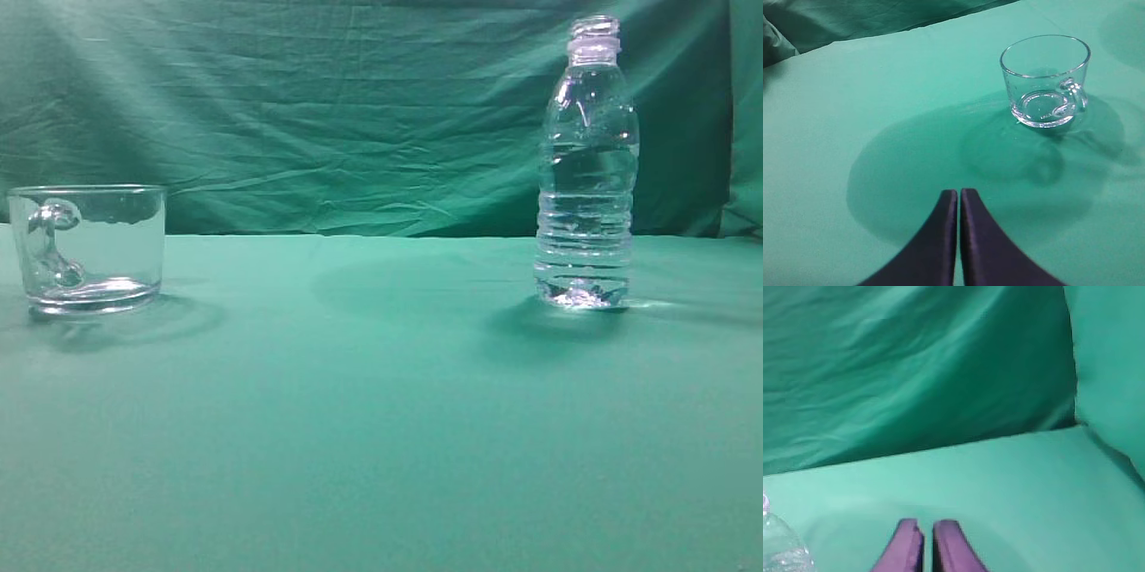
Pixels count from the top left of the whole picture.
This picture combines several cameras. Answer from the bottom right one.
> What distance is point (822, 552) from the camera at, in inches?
Somewhere near 21.3 inches.
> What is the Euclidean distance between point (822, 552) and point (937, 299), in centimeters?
Roughly 37.6 centimeters in a straight line.
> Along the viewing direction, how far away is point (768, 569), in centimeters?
Its depth is about 32.3 centimeters.
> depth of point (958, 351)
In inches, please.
27.8 inches from the camera.
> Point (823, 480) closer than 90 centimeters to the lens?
yes
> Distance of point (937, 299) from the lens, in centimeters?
Point (937, 299) sits about 67.9 centimeters away.
